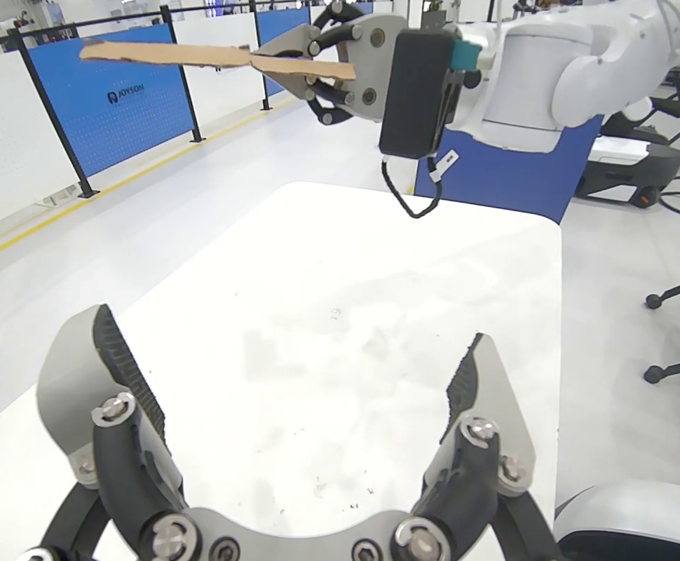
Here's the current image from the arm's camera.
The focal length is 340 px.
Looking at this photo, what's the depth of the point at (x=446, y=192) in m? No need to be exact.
1.6
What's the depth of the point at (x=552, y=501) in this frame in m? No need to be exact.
0.3
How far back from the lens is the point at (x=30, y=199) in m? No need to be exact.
2.3
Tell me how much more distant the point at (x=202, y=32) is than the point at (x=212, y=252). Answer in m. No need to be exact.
2.8
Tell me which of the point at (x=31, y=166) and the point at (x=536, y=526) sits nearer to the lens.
point at (x=536, y=526)
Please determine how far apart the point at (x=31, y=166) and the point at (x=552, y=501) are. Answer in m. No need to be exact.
3.3
